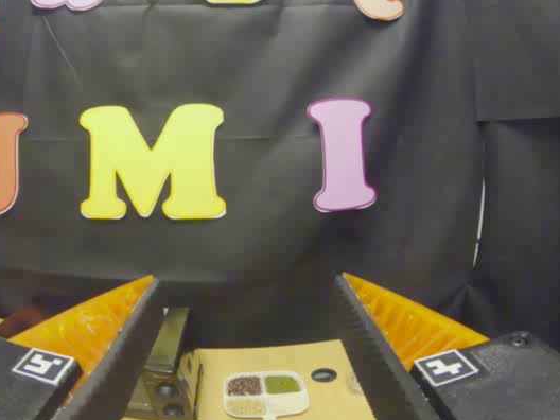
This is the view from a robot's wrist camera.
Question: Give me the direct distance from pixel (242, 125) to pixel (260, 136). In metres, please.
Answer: 0.052 m

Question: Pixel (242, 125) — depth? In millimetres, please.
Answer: 782 mm

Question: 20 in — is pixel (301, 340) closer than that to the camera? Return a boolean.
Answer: false

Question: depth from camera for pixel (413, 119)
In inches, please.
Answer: 32.5 in

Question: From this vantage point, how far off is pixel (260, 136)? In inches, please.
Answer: 31.1 in

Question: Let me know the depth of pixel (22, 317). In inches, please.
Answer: 20.1 in

